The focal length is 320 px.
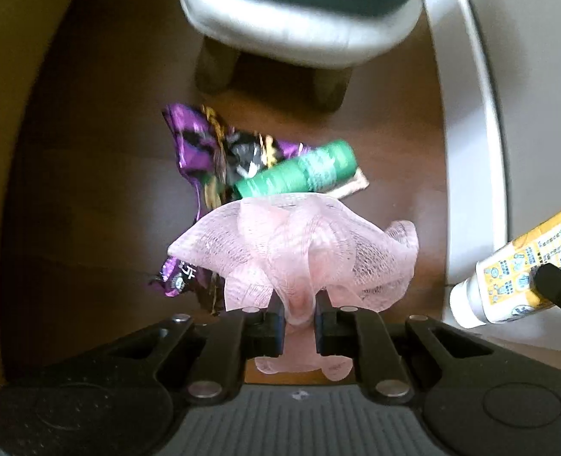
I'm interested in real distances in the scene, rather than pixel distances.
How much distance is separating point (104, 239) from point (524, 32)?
582mm

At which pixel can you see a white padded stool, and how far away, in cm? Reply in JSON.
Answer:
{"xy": [297, 31], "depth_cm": 23.2}

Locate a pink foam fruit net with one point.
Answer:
(297, 241)

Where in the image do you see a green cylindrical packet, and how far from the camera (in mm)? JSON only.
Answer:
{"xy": [302, 170], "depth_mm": 339}

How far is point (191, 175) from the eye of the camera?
0.27m

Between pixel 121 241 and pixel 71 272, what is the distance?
0.08m

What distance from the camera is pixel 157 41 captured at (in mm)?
362

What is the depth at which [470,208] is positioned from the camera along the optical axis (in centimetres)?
36.3

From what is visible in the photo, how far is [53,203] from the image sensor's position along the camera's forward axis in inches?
13.03

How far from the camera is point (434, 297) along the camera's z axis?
42.6cm

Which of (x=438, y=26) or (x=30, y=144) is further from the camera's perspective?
(x=438, y=26)

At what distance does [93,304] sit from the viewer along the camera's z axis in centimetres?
33.5

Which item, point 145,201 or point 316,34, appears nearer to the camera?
point 316,34

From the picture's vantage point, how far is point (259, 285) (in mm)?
154

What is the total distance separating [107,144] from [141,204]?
0.09 metres

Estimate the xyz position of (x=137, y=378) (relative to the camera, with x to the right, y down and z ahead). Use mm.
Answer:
(-32, 33, 60)

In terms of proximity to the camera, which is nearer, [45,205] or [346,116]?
[45,205]

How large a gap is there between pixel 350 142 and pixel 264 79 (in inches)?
5.64

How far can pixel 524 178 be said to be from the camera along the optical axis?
28.4cm

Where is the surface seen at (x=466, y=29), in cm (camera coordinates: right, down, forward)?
(27.7, -30.0, 35.6)

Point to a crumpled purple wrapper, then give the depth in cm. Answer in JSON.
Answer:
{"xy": [200, 146], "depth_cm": 26.5}
